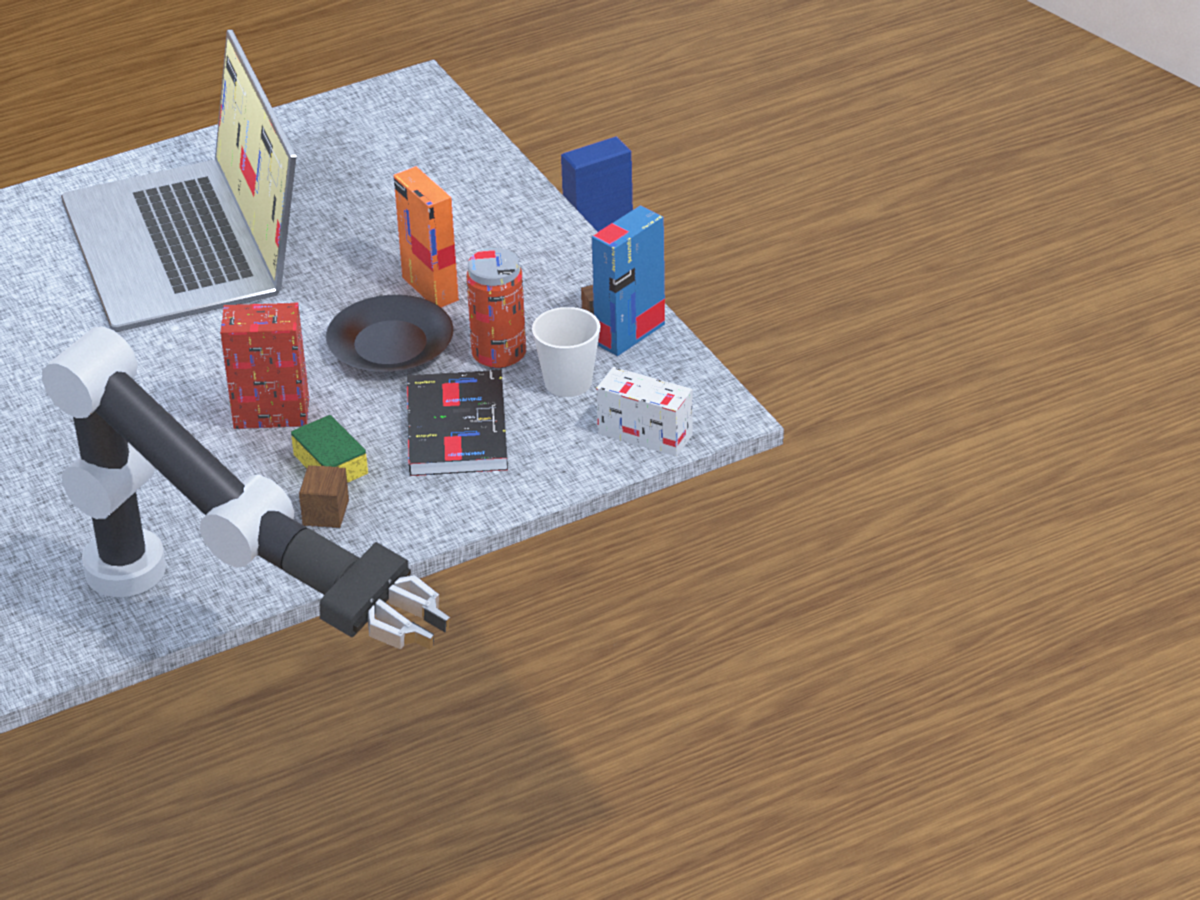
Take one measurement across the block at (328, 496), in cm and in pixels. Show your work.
Real size: about 6.1 cm
Edge pixels: (299, 495), (348, 498)
Apparent size = sqrt((348 - 299)^2 + (498 - 495)^2) = 49 px
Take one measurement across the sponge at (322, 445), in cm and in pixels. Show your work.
Real size: about 9.9 cm
Edge pixels: (303, 426), (356, 478)
Apparent size = sqrt((356 - 303)^2 + (478 - 426)^2) = 74 px
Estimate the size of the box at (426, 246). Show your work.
Real size: about 18.1 cm
Edge pixels: (420, 170), (432, 301)
Apparent size = sqrt((432 - 420)^2 + (301 - 170)^2) = 132 px
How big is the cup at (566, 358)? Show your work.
Real size: about 11.7 cm
Edge pixels: (566, 307), (566, 396)
Apparent size = 396 - 307 = 89 px
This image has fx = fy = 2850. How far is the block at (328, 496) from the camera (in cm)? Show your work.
Distance from the camera = focal length * real size / apparent size = 2850 * 6.1 / 49 = 354.8 cm
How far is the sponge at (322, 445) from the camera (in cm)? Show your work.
Distance from the camera = focal length * real size / apparent size = 2850 * 9.9 / 74 = 381.3 cm
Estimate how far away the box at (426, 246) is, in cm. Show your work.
Distance from the camera = focal length * real size / apparent size = 2850 * 18.1 / 132 = 390.8 cm
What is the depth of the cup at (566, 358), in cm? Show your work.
Distance from the camera = focal length * real size / apparent size = 2850 * 11.7 / 89 = 374.7 cm
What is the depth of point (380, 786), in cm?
447.1
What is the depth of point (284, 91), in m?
6.05
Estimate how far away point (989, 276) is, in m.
5.47
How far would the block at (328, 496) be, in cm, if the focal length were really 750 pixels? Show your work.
Distance from the camera = focal length * real size / apparent size = 750 * 6.1 / 49 = 93.4 cm
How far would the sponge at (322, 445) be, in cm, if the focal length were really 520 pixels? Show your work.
Distance from the camera = focal length * real size / apparent size = 520 * 9.9 / 74 = 69.6 cm
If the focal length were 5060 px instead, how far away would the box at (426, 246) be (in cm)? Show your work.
Distance from the camera = focal length * real size / apparent size = 5060 * 18.1 / 132 = 693.8 cm
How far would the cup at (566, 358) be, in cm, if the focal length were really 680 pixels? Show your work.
Distance from the camera = focal length * real size / apparent size = 680 * 11.7 / 89 = 89.4 cm
